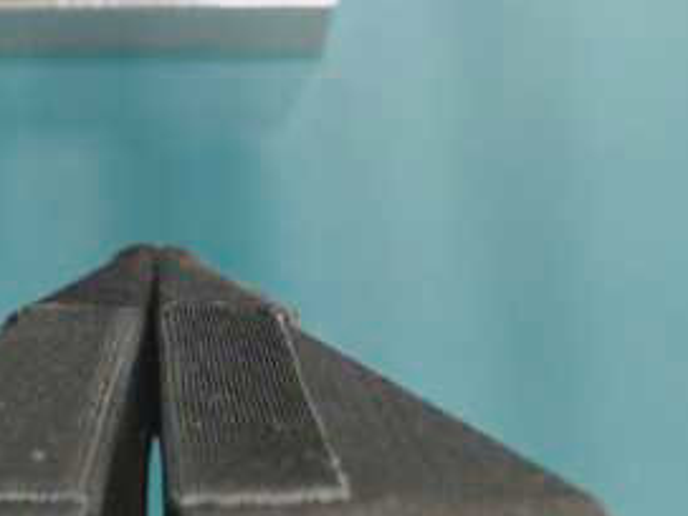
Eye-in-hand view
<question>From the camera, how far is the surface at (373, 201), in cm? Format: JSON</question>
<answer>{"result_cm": 32}</answer>
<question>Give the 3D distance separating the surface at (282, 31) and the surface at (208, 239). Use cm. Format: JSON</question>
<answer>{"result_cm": 4}</answer>
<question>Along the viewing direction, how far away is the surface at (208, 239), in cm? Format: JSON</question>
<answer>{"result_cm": 31}</answer>
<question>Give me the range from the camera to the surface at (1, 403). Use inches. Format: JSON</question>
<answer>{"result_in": 4}</answer>
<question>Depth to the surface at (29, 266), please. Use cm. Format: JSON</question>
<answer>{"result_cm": 31}</answer>
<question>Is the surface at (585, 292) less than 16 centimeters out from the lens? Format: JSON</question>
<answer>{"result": false}</answer>
